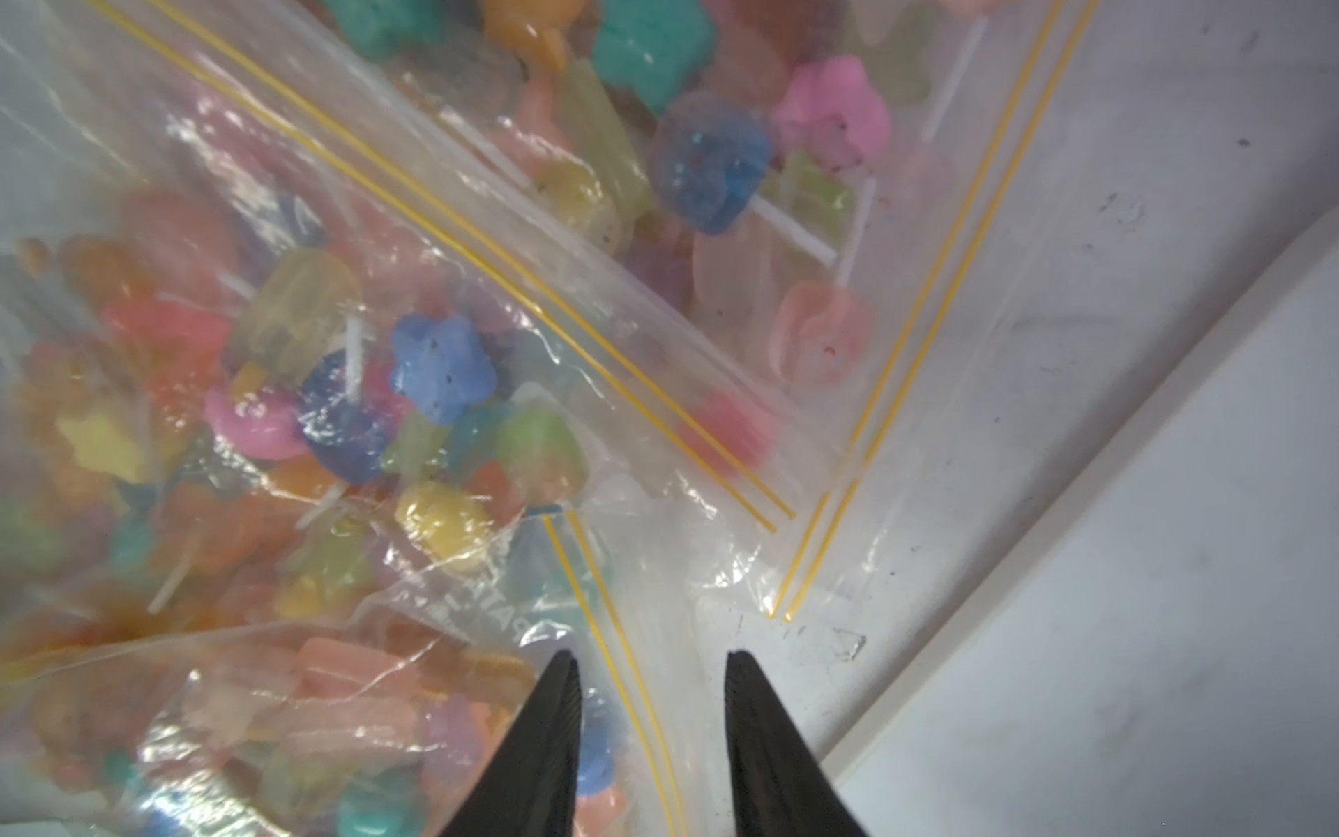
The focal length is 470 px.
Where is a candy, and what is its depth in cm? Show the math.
Position in the image: (441, 368)
Edge pixels: (399, 393), (478, 333)
Span in the image = √((478 - 399)² + (393 - 333)²) = 99 px
Physical span ≈ 2.2 cm
Depth = focal length × physical span / span in the image = 470 × 2.2 / 99 = 10.4 cm
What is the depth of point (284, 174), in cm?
8.7
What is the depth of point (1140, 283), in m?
0.11
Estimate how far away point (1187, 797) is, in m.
0.15
